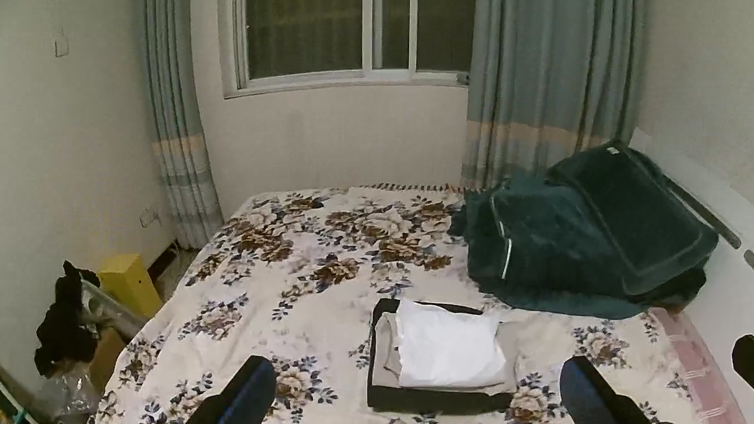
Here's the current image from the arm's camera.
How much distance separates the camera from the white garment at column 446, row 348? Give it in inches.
26.2 in
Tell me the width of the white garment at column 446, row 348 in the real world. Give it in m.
0.210 m
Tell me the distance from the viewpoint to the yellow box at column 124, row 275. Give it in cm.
114.6 cm
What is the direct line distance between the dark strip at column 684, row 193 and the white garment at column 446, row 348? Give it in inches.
46.8 in
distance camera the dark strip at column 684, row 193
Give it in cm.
108.0 cm
